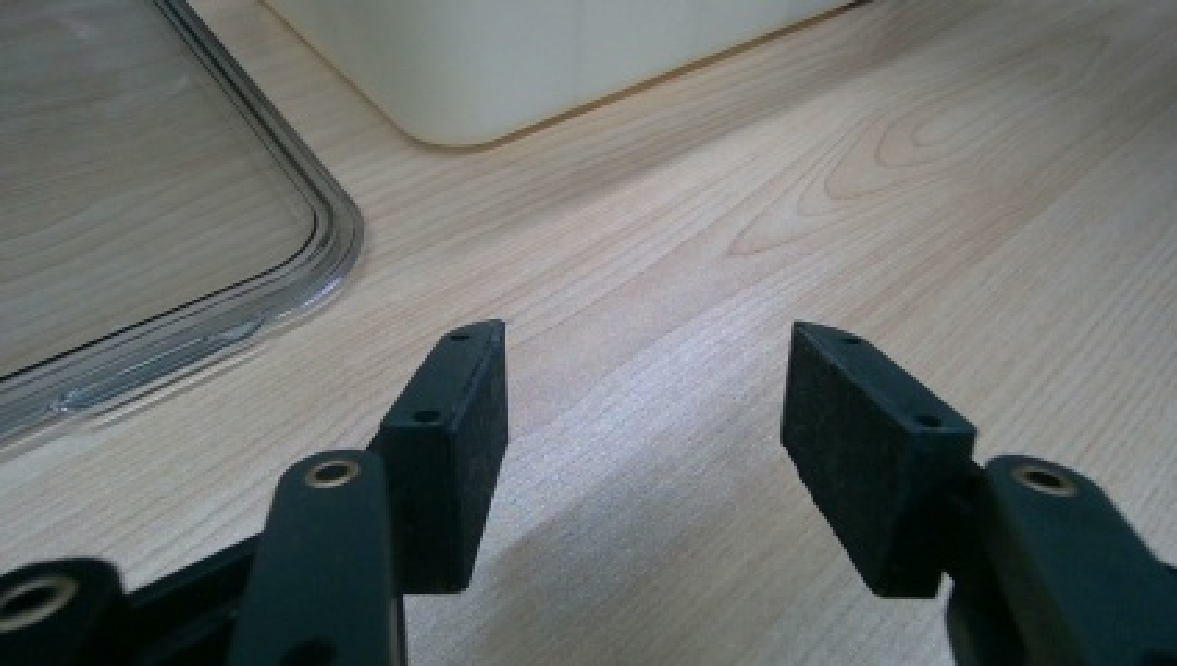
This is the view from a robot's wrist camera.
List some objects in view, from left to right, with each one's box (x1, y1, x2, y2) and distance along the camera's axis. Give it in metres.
- clear plastic lid: [0, 0, 361, 455]; 0.173 m
- white plastic container: [269, 0, 847, 144]; 0.175 m

